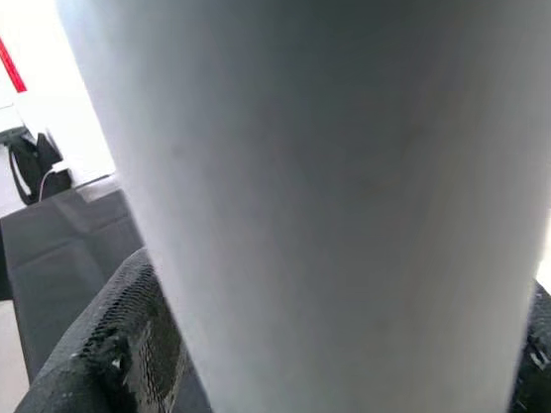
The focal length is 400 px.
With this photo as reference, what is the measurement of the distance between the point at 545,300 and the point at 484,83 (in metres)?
0.043

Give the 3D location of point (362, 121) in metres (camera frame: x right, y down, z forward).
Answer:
(0.009, -0.009, 0.043)

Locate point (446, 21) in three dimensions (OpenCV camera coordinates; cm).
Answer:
(1.7, -1.8, 3.9)

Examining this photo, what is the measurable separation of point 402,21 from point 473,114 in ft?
0.042

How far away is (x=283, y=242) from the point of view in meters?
0.050

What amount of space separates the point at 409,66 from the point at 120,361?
0.057 metres

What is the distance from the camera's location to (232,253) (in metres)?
0.053

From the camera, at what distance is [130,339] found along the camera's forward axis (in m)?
0.063

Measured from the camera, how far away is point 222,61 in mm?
42

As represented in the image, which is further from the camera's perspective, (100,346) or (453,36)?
(100,346)

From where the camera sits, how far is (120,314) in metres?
0.064

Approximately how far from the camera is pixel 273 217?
49mm

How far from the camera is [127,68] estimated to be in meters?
0.045

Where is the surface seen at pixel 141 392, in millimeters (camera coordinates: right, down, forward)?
(-21, 29, 63)

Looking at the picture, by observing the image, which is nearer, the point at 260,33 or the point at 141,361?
the point at 260,33

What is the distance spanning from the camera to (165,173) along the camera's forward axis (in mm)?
51

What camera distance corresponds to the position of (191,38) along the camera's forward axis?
0.136ft

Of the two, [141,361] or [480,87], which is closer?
[480,87]

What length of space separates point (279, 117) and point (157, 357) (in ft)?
0.153

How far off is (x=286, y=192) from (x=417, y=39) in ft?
0.070
